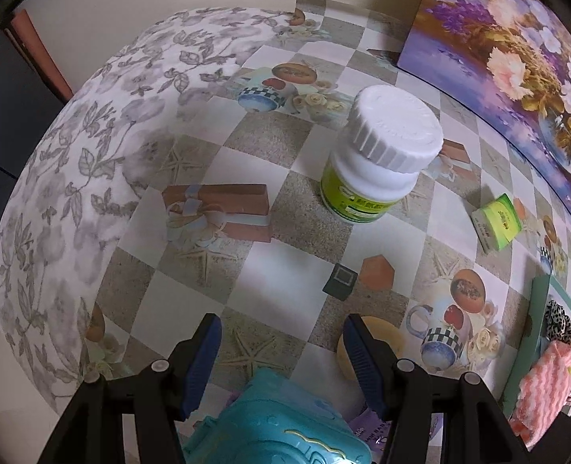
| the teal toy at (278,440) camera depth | 7.2 cm |
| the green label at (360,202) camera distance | 14.8 cm |
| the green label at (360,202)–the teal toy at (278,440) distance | 13.6 cm |
